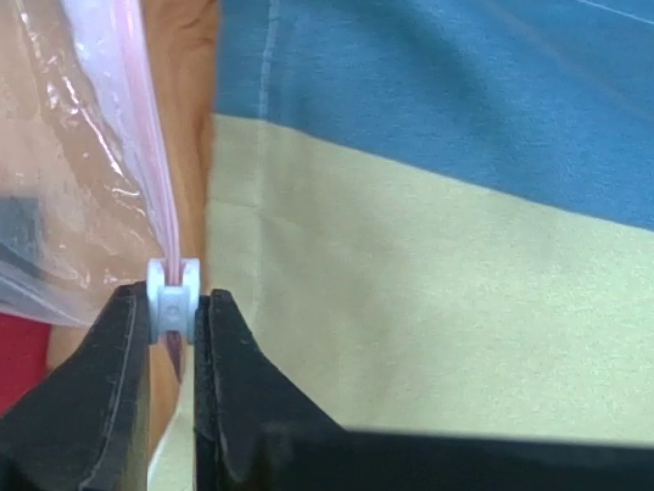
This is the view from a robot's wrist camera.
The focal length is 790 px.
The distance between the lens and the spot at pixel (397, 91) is 21.9 cm.
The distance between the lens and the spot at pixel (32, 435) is 7.7 cm.
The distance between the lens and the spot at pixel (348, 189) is 22.6 cm.
